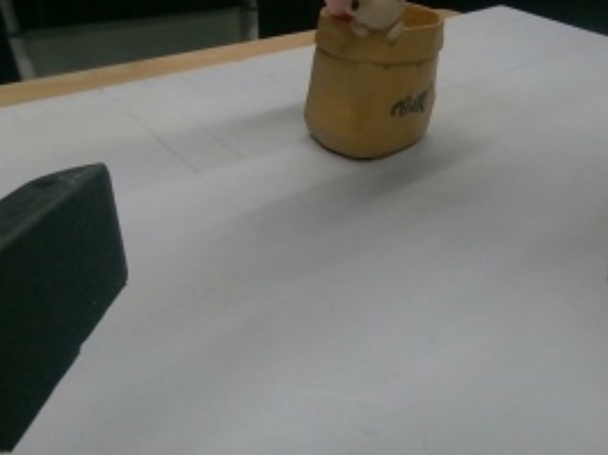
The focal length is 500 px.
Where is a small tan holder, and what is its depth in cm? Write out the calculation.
Position in the image: (373, 74)
Opposite edges: (361, 159), (380, 32)
Span in pixels = sqrt((380 - 361)^2 + (159 - 32)^2) = 128 px
Real span: about 7.3 cm
Depth = focal length * real span / span in pixels = 500 * 7.3 / 128 = 28.5 cm
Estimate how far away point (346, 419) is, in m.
0.163
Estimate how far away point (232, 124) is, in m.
0.335
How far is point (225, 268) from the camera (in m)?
0.218
